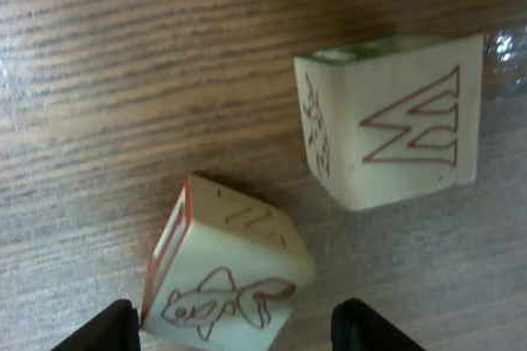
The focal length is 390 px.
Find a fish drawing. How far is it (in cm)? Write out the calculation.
Location: (195, 309)
Opposite edges: (162, 313), (295, 287)
Apparent span = √((295 - 162)² + (313 - 287)²) = 136 px
True span ≈ 3.0 cm
Distance = focal length · true span / apparent span = 390 · 3.0 / 136 = 8.6 cm
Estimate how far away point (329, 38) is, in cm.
9.6
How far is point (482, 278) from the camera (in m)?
0.133
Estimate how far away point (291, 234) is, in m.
0.097
